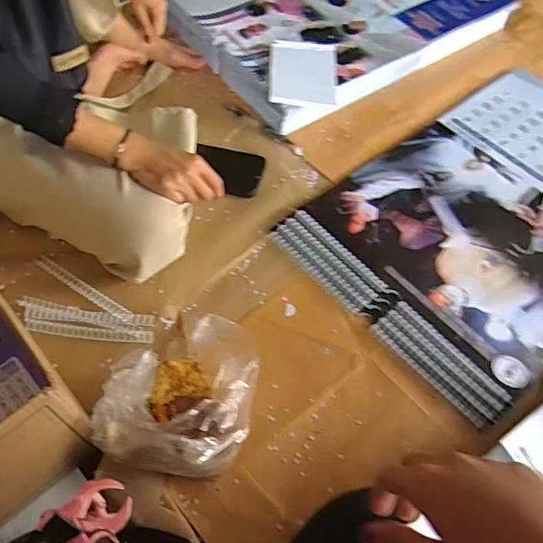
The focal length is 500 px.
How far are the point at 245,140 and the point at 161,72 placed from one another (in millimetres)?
219

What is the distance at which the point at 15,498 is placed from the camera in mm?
470

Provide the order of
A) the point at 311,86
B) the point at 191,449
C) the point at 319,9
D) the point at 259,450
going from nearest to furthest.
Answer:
the point at 191,449 < the point at 259,450 < the point at 311,86 < the point at 319,9

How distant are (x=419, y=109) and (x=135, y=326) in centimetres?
59.6

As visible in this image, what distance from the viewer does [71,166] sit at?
59.8 cm

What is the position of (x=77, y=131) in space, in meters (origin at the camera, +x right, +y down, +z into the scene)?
(-0.222, -0.159, 0.571)

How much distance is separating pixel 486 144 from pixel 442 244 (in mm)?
218

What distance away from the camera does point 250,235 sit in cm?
71.5

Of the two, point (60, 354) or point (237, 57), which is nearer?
point (60, 354)

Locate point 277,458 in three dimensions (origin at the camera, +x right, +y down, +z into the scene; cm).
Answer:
(0.6, 20.9, 54.6)

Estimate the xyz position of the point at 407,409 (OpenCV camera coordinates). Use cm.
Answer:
(15.7, 16.1, 58.2)

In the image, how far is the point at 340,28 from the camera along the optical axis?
910 millimetres

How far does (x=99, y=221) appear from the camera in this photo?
0.605 metres

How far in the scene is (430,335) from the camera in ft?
2.059

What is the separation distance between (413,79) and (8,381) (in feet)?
2.626

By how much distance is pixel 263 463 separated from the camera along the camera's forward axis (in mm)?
542

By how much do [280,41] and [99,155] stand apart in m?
0.441

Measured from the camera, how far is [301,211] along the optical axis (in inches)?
28.70

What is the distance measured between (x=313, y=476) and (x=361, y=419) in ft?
0.288

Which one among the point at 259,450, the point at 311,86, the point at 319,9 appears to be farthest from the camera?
the point at 319,9

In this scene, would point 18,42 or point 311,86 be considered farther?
point 311,86

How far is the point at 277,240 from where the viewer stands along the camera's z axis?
2.323ft
